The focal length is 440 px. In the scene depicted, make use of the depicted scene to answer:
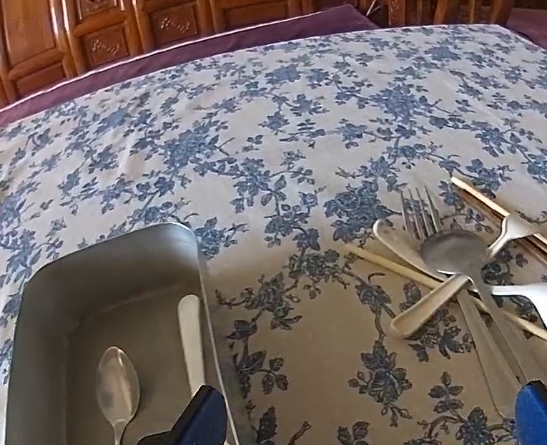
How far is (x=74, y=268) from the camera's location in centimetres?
26.6

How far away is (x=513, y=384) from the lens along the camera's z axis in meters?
0.198

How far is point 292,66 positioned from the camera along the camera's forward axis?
1.921 ft

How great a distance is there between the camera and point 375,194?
340mm

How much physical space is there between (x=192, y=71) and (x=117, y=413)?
0.531 meters

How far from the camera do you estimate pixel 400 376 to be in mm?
218

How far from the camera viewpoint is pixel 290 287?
0.281 m

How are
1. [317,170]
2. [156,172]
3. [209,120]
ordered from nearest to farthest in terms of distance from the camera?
[317,170]
[156,172]
[209,120]

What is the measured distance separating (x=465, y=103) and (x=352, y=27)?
70.9cm

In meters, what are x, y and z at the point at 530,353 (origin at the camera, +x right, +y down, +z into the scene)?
(0.143, 0.073, 0.210)

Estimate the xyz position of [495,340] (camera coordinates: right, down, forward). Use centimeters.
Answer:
(12.5, 6.6, 22.1)

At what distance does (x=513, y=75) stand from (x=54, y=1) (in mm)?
1278

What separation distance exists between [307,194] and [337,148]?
0.072m

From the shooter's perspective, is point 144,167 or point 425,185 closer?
point 425,185

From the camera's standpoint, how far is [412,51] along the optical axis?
58.8 cm

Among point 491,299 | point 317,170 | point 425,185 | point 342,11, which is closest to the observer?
point 491,299

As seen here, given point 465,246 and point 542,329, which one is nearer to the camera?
point 542,329

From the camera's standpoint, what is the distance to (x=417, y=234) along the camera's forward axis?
11.74 inches

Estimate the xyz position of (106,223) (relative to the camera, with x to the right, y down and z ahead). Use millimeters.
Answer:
(-150, -2, 374)

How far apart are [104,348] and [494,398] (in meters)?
0.239

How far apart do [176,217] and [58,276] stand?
121 mm

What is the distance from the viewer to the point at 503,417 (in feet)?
0.607

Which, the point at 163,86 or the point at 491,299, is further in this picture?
the point at 163,86
